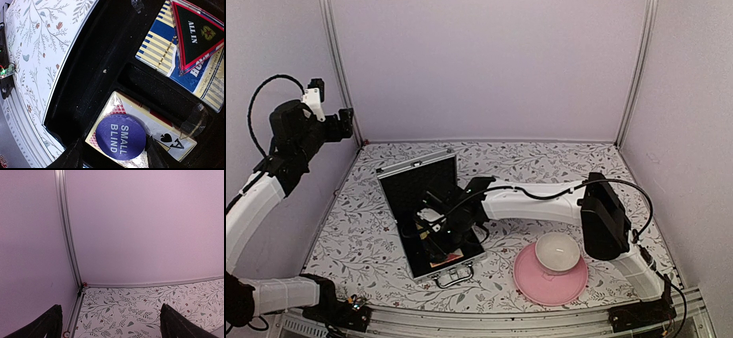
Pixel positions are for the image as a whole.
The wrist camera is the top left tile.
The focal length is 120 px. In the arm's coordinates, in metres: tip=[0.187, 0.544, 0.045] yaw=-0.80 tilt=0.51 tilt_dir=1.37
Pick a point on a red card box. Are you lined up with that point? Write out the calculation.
Red card box: at (164, 138)
Where the gripper would land: (115, 142)
Error right in the image ≈ 0.042 m
Error up in the image ≈ 0.005 m
Image right, in the arm's axes = (cos(yaw), sin(yaw)) = (cos(-0.80), sin(-0.80)) = (0.697, -0.717)
Image up, in the arm's axes = (-sin(yaw), cos(yaw)) = (0.717, 0.697)
Move = error right × image right + error up × image up = 0.042 × (0.697, -0.717) + 0.005 × (0.717, 0.697) = (0.033, -0.027) m
New position = tip + move = (0.187, 0.544) + (0.033, -0.027) = (0.220, 0.517) m
Distance to move = √(0.033² + (-0.027)²) = 0.043 m
Lined up (within 0.02 m)? 0.043 ≥ 0.02, so no
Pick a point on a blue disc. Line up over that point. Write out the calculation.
Blue disc: at (121, 137)
Where the gripper would land: (115, 142)
Error right in the image ≈ 0.004 m
Error up in the image ≈ 0.006 m
Image right, in the arm's axes = (cos(yaw), sin(yaw)) = (cos(-0.80), sin(-0.80)) = (0.697, -0.717)
Image up, in the arm's axes = (-sin(yaw), cos(yaw)) = (0.717, 0.697)
Move = error right × image right + error up × image up = 0.004 × (0.697, -0.717) + 0.006 × (0.717, 0.697) = (0.007, 0.001) m
New position = tip + move = (0.187, 0.544) + (0.007, 0.001) = (0.194, 0.545) m
Distance to move = √(0.007² + 0.001²) = 0.007 m
Lined up to begin with (within 0.02 m)? 0.007 < 0.02, so yes
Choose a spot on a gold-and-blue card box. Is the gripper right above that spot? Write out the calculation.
Gold-and-blue card box: at (164, 52)
Where the gripper would land: (115, 142)
Error right in the image ≈ 0.041 m
Error up in the image ≈ 0.076 m
Image right, in the arm's axes = (cos(yaw), sin(yaw)) = (cos(-0.80), sin(-0.80)) = (0.697, -0.717)
Image up, in the arm's axes = (-sin(yaw), cos(yaw)) = (0.717, 0.697)
Move = error right × image right + error up × image up = 0.041 × (0.697, -0.717) + 0.076 × (0.717, 0.697) = (0.083, 0.024) m
New position = tip + move = (0.187, 0.544) + (0.083, 0.024) = (0.270, 0.568) m
Distance to move = √(0.083² + 0.024²) = 0.086 m
Lined up (within 0.02 m)? 0.086 ≥ 0.02, so no
